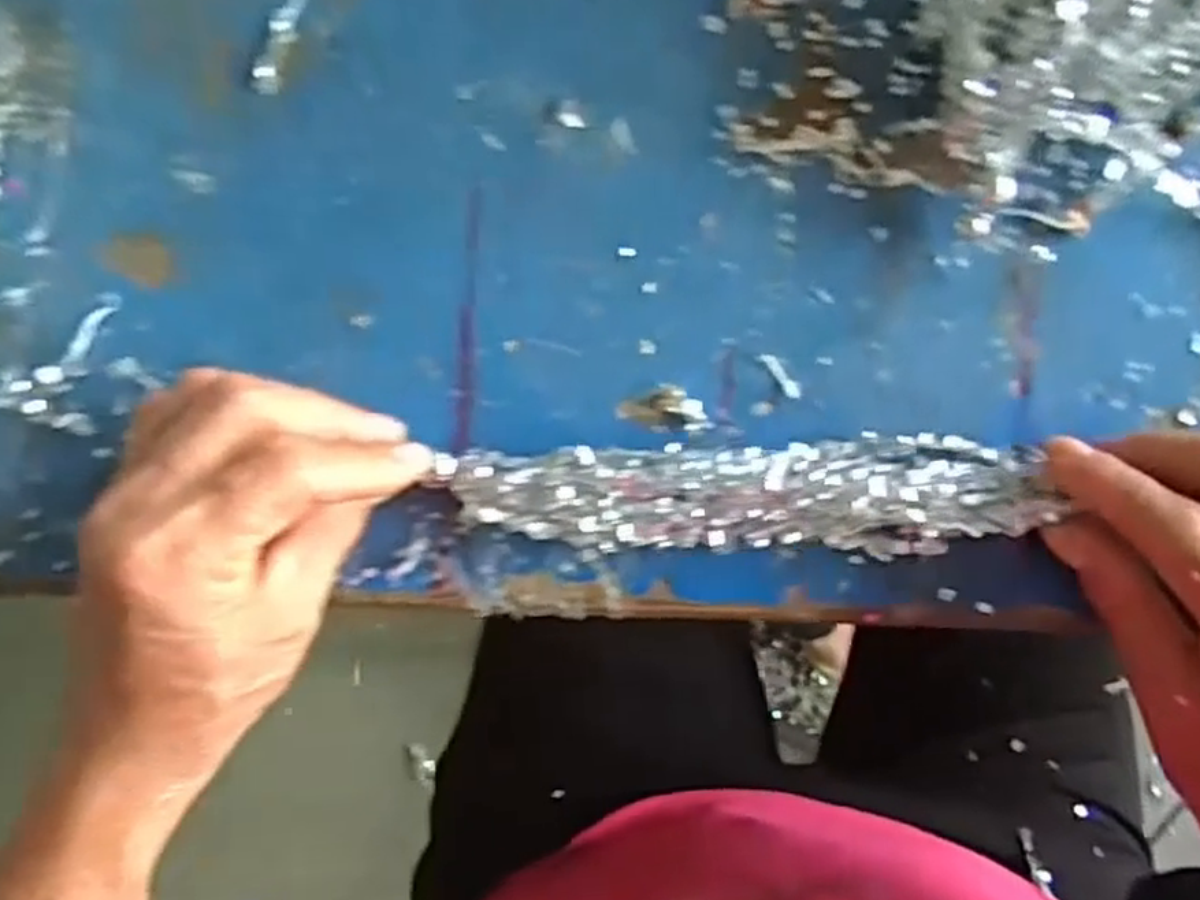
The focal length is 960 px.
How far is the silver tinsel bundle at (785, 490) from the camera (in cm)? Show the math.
Edges: (450, 498), (1060, 498)
Physical span ≈ 18.5 cm
Apparent span = 1060 - 450 = 610 px
Distance = focal length · physical span / apparent span = 960 · 18.5 / 610 = 29.1 cm
